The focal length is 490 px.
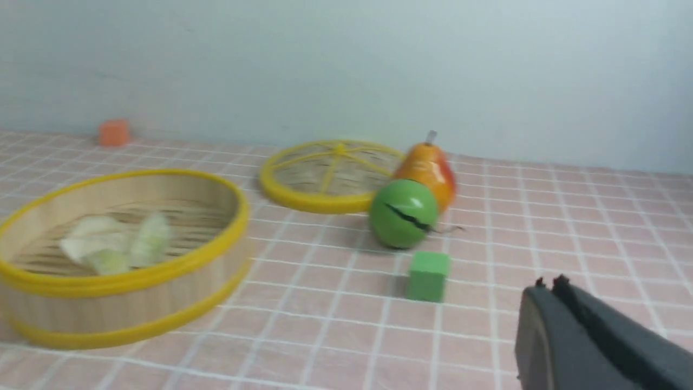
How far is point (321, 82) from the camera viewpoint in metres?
0.76

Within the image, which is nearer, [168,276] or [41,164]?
[168,276]

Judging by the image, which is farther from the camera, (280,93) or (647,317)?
(280,93)

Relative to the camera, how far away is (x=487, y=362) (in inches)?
15.43

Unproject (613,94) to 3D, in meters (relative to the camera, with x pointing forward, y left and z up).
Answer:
(0.695, -0.361, 0.154)

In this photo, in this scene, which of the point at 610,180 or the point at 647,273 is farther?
the point at 610,180

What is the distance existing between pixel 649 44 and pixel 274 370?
2.070ft

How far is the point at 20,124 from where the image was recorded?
88.6 cm

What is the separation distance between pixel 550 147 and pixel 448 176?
251mm

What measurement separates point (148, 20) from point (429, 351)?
66.4cm

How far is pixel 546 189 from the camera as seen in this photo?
680 millimetres

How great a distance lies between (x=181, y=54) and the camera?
77.9cm

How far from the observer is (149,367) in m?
0.39

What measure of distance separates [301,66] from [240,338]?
0.47 metres

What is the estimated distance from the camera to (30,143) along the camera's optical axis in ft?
2.75

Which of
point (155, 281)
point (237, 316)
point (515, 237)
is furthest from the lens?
point (515, 237)

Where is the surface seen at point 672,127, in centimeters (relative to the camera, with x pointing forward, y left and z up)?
(70.0, -44.7, 10.9)

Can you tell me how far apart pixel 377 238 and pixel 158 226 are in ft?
0.77

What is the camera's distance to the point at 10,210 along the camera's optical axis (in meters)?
0.62

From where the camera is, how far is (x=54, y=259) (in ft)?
1.53

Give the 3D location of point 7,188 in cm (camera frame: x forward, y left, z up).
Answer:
(68.2, 48.3, 2.2)

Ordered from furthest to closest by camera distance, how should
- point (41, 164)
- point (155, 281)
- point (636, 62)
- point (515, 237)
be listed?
point (41, 164) > point (636, 62) > point (515, 237) > point (155, 281)

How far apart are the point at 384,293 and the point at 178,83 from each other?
1.755 ft
